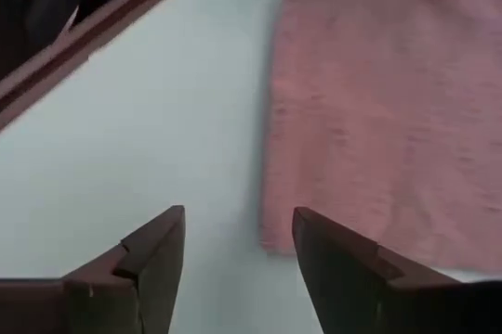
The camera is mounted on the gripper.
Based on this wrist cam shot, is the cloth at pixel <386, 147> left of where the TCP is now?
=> no
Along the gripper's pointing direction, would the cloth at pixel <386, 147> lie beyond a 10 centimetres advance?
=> no
